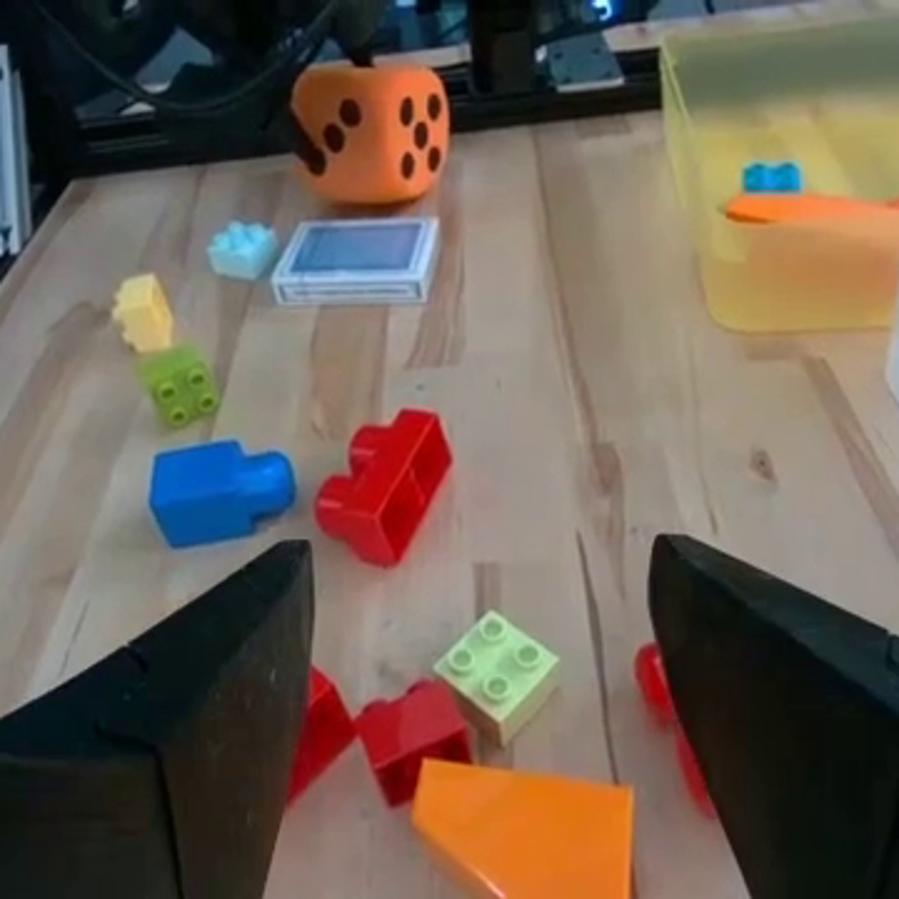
**Question:** Zoomed in at the bottom of this image and scrolling up, which of the blocks or the card deck comes into view first?
**Answer:** the blocks

**Question:** Would packing the card deck away shrink the tally of items left of the gripper in the camera's view?
**Answer:** yes

**Question:** Viewed upside down, would the card deck look lower in the photo than the blocks?
**Answer:** yes

